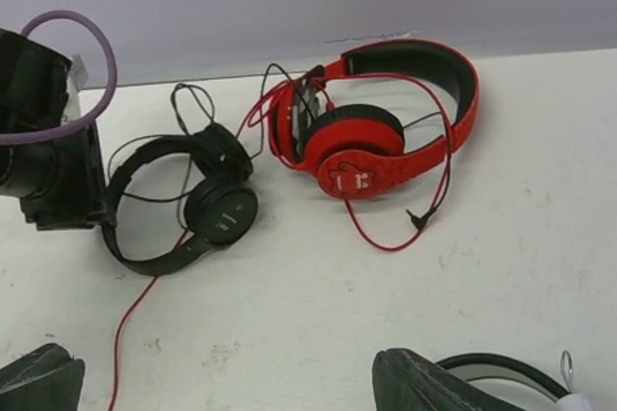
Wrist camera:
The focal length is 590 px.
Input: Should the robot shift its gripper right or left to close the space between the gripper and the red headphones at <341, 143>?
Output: Right.
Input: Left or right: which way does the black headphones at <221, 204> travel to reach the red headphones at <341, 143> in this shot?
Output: Right.
